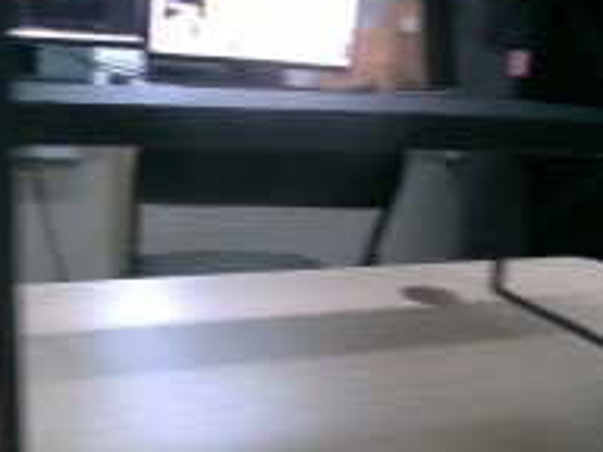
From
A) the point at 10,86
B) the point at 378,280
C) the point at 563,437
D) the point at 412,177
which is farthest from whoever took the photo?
the point at 412,177

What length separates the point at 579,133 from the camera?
1.193ft

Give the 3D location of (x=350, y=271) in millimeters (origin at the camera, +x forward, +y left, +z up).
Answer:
(694, -47, -47)

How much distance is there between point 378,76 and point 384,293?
70.49 inches

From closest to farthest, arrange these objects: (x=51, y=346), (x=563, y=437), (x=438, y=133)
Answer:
(x=438, y=133) < (x=563, y=437) < (x=51, y=346)

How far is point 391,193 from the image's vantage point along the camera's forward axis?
4.024 ft

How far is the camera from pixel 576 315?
0.622 m

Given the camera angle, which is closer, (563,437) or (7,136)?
(7,136)

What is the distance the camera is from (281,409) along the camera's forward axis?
1.323ft

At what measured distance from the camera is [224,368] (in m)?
0.451

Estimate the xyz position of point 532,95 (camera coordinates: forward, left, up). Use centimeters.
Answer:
(164.4, -51.9, 29.3)

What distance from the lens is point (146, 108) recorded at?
0.907 ft

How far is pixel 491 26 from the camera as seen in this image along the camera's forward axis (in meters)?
1.622

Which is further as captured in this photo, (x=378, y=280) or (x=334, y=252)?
(x=334, y=252)

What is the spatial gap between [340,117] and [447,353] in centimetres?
26.4

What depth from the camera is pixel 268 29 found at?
2006mm

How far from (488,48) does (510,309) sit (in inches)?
44.83

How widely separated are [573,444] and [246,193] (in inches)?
30.72

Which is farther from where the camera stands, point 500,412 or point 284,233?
point 284,233

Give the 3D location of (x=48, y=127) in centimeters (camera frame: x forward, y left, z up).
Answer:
(26.7, 10.1, 3.9)

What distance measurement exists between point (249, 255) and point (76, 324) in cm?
98.7

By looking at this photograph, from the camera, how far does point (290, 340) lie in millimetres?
510

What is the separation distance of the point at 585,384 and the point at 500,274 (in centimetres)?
21.1
